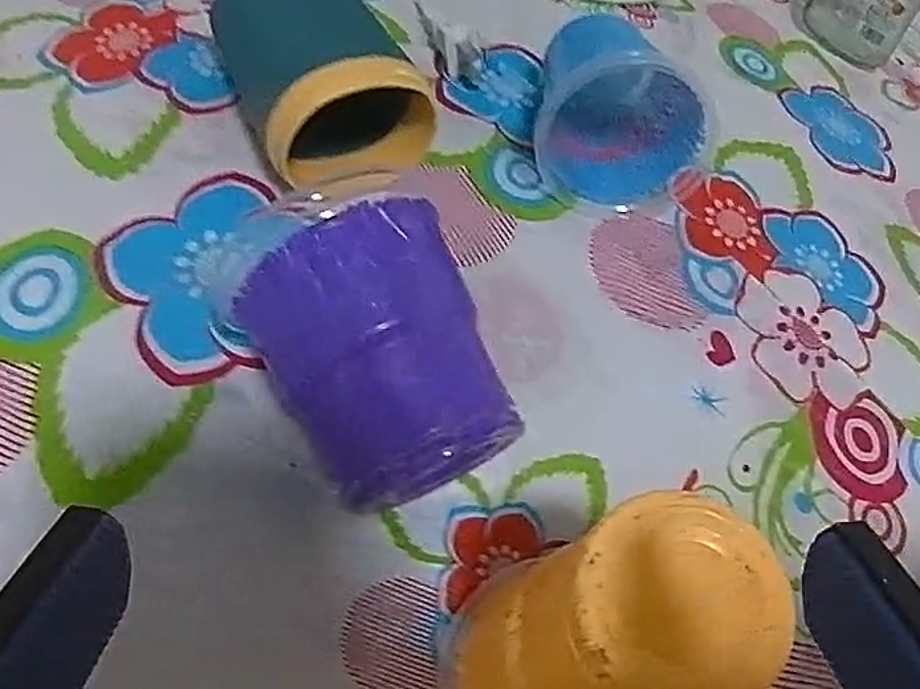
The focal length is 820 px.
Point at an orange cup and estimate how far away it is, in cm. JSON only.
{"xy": [601, 656], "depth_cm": 14.7}
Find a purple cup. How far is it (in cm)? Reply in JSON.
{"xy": [358, 316], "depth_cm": 21.1}
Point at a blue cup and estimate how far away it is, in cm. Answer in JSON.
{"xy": [623, 118], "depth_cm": 38.7}
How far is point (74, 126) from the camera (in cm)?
31.1
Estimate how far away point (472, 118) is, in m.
0.372
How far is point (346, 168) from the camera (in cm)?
32.8
